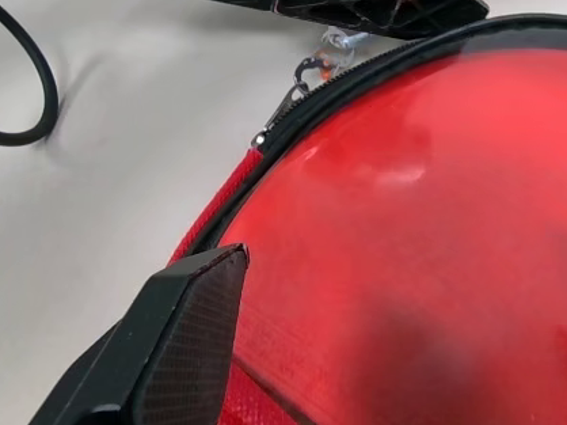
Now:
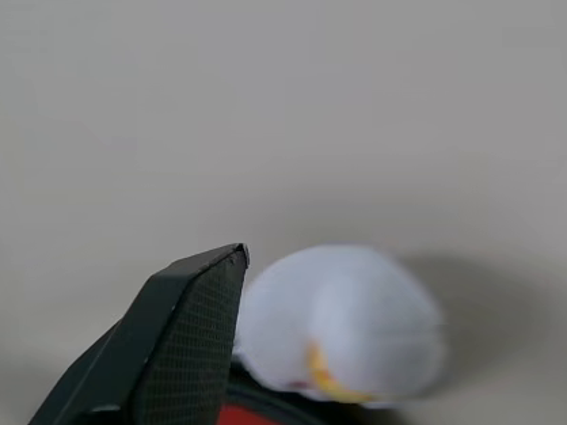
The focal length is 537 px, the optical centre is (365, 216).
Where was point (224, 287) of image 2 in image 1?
on the gripper
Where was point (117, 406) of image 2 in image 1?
on the gripper
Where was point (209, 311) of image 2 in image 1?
on the gripper
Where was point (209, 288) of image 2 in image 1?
on the gripper
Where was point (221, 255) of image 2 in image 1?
on the gripper
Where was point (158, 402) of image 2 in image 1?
on the gripper
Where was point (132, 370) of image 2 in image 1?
on the gripper
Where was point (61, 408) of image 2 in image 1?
on the gripper
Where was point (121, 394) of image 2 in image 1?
on the gripper
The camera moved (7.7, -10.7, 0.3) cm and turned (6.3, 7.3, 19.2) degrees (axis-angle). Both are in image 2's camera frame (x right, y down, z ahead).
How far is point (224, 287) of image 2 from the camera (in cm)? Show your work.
Same point in image 1: it moves with the camera, so can't triangulate
Depth ~ 9.2 cm
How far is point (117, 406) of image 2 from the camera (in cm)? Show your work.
Same point in image 1: it moves with the camera, so can't triangulate
Depth ~ 5.8 cm
